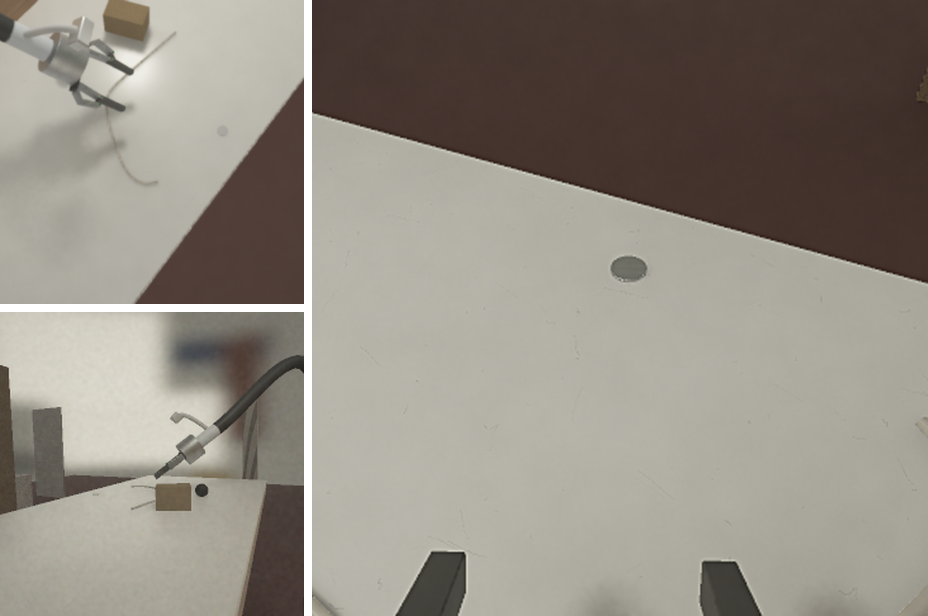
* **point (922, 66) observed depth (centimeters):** 196.7
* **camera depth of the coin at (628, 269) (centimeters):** 33.8
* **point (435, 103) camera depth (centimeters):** 180.0
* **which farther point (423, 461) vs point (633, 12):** point (633, 12)
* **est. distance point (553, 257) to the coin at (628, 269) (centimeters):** 4.7
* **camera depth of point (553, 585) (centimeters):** 21.8
